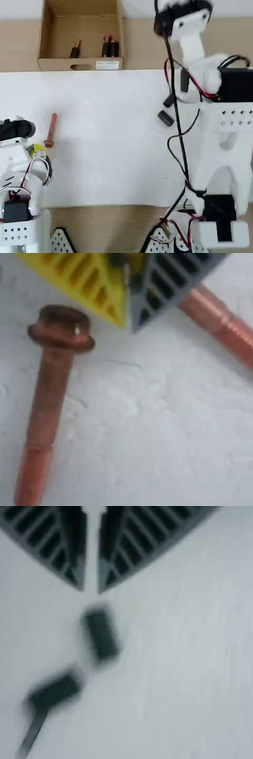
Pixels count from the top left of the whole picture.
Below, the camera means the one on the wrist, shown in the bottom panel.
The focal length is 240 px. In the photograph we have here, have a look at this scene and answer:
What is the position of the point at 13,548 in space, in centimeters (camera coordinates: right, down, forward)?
(-14.8, -11.0, 30.9)

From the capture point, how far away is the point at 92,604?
312 millimetres

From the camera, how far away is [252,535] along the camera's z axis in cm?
33.0

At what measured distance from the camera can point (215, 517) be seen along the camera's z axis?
329 millimetres

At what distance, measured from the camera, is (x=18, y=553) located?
0.309 m

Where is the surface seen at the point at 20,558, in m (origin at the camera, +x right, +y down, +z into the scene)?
(-0.138, -0.097, 0.309)

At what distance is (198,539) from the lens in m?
0.326

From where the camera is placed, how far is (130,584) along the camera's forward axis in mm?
317

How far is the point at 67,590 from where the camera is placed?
0.311 metres

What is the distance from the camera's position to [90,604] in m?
0.312

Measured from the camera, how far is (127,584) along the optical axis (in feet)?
1.041
